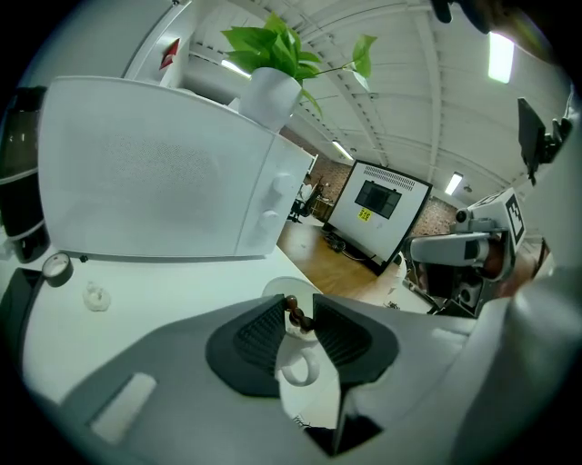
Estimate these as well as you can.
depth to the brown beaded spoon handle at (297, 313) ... 10.8 cm
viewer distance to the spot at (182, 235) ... 18.3 cm
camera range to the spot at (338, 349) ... 7.3 cm
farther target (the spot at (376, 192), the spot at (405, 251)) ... the spot at (376, 192)
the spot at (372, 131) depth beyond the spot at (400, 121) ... 80.6 cm
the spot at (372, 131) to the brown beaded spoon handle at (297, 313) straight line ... 392.6 cm
